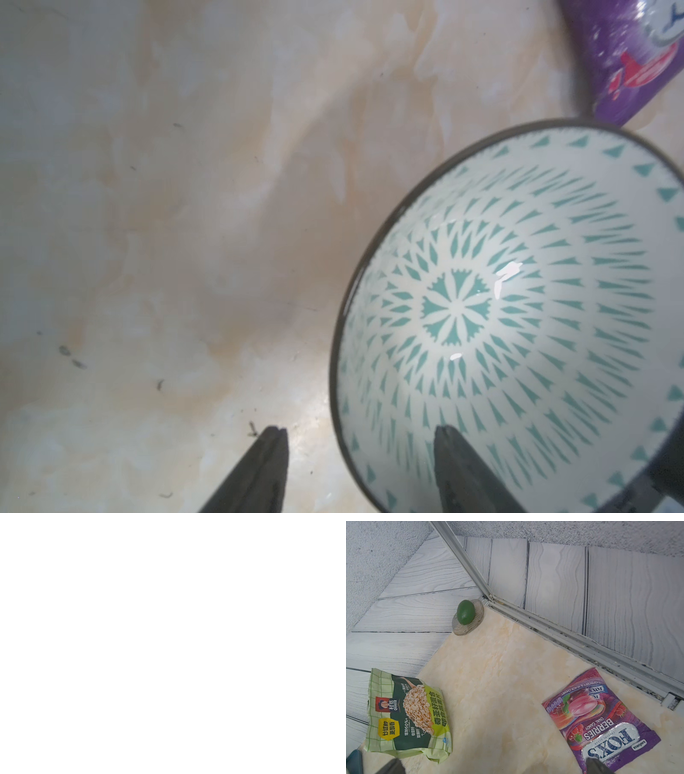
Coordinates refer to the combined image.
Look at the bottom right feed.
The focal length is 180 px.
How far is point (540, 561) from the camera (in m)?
0.408
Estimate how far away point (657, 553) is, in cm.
24.6
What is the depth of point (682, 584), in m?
0.242
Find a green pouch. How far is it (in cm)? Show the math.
Location: (407, 713)
Endpoints: (368, 711), (447, 719)
Apparent size = sqrt((447 - 368)**2 + (719 - 711)**2) = 79 px
Actual size ~ 17.7 cm
Distance from the camera = focal length * actual size / apparent size = 180 * 17.7 / 79 = 40.3 cm
